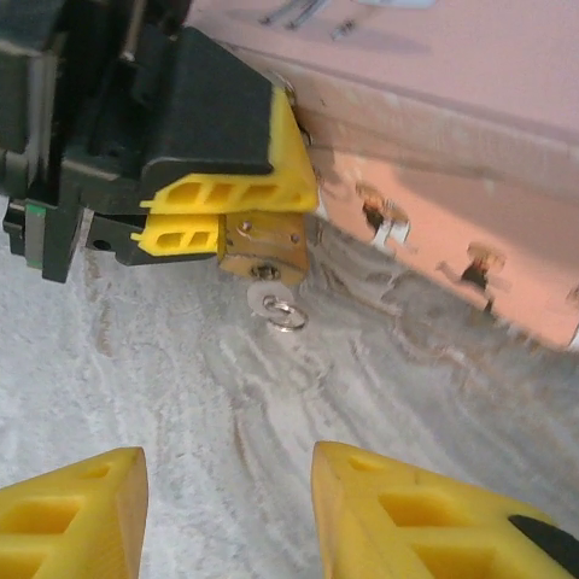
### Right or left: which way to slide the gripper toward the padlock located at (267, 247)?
right

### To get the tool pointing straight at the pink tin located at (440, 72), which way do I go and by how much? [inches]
2.4 in to the right and 2.8 in up

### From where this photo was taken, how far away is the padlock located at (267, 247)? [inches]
5.9 in

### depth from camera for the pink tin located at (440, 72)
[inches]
5.3 in

